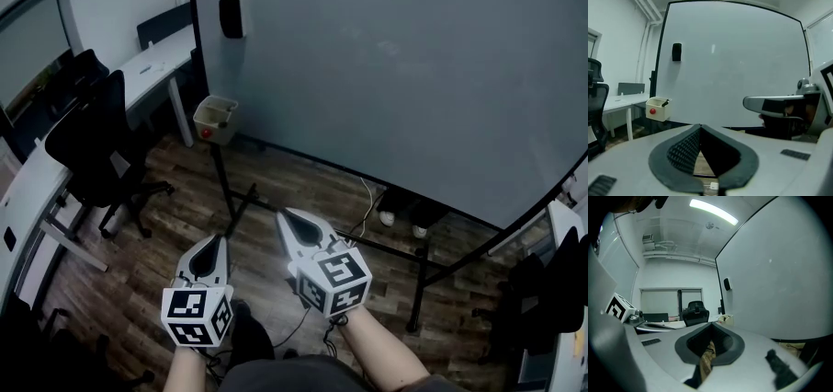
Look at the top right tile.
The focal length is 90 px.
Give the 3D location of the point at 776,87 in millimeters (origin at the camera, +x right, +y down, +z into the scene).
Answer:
(439, -51, 537)

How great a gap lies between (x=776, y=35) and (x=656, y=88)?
90.5 centimetres

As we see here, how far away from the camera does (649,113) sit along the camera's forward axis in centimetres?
42.3

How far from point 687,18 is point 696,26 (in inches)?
3.81

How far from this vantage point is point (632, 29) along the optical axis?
1.179 metres

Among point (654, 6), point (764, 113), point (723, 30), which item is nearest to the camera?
point (764, 113)

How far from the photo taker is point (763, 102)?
0.468 feet

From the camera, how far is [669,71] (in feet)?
1.612

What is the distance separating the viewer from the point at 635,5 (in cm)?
93.0

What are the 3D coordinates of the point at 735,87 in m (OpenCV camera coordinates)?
(0.147, -0.060, 0.521)

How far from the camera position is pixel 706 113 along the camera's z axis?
0.538 meters

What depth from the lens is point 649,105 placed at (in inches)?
16.46

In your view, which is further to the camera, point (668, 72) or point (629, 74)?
point (629, 74)

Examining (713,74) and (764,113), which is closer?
(764,113)

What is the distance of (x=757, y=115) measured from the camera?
55.6 centimetres

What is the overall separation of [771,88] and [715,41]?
0.459 m

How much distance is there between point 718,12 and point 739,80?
47.4cm

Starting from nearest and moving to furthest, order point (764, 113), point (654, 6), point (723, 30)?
point (764, 113)
point (723, 30)
point (654, 6)

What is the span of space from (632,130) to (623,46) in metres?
1.782

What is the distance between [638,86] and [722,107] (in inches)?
82.73

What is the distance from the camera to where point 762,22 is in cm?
46.6

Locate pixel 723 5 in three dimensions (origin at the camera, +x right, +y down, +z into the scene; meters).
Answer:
(0.112, -0.638, 0.434)

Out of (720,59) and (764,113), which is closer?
(764,113)
